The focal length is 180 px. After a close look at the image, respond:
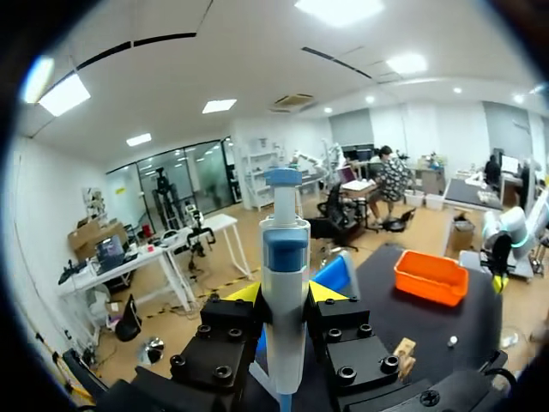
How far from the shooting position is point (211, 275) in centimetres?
219.9

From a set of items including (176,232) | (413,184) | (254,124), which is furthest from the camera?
(254,124)

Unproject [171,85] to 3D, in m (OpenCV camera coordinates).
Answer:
(-1.532, -1.779, 1.662)

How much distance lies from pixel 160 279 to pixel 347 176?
10.202 ft

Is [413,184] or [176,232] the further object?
[413,184]

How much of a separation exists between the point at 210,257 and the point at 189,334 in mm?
1531

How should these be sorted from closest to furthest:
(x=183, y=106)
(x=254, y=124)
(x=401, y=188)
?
(x=401, y=188) → (x=183, y=106) → (x=254, y=124)

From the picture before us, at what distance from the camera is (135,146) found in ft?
11.17

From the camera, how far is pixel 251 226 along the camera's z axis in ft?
12.18

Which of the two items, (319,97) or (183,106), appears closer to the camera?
(183,106)

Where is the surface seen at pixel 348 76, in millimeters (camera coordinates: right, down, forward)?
(1165, -2482, 2419)

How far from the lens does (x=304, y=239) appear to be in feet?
0.26

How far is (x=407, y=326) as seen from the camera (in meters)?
0.37

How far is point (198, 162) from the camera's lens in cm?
508.0

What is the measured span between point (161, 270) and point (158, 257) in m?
1.50

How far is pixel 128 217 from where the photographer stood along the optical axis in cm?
396.8

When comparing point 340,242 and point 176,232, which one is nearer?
point 176,232

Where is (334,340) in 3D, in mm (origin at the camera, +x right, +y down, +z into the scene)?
(20, 48, 56)

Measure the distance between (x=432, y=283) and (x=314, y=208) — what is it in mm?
3796

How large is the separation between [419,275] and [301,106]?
4771mm

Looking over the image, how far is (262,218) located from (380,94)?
4.09 m

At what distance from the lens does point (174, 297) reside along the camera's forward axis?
1.78 metres

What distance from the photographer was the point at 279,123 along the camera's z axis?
4.81m
